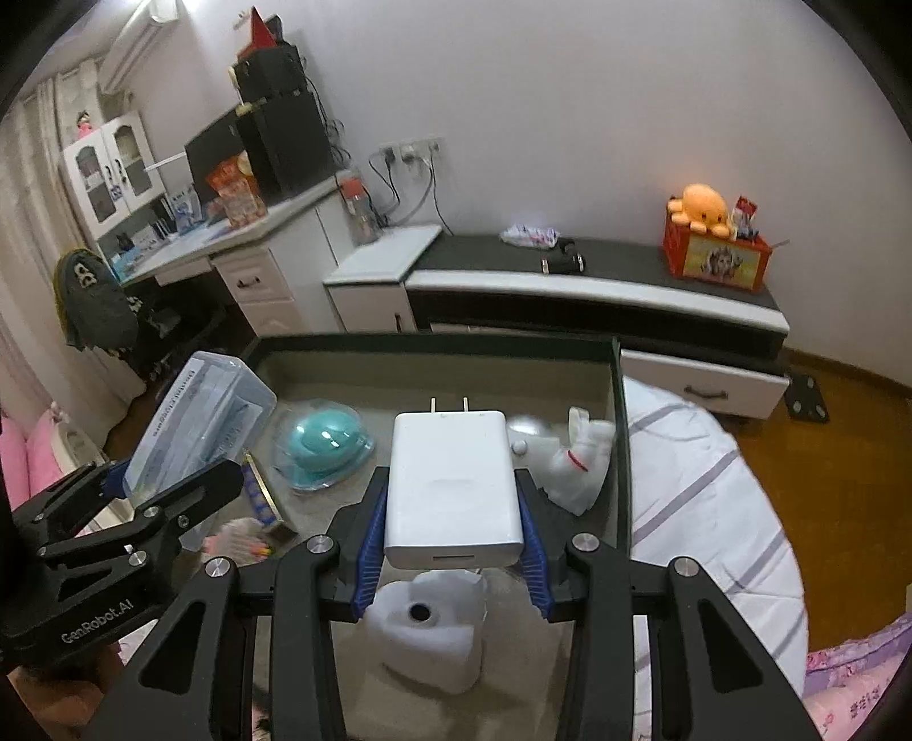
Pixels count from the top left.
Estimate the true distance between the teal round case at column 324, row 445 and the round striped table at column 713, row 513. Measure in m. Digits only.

0.245

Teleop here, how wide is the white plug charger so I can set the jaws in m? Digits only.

0.038

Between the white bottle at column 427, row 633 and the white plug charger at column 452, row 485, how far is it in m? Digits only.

0.061

